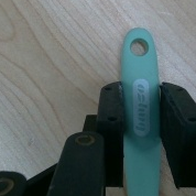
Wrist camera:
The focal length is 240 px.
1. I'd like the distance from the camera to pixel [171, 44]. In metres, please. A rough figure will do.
0.11 metres.
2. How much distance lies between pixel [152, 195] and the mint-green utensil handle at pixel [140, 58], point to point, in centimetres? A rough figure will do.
Around 5 centimetres.
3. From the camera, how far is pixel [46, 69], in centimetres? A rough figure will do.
I'd estimate 11 centimetres.
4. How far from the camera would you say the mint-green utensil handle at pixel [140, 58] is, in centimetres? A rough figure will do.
Estimated at 9 centimetres.
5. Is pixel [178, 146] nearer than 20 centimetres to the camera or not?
Yep.
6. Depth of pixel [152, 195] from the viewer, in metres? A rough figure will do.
Looks like 0.09 metres.
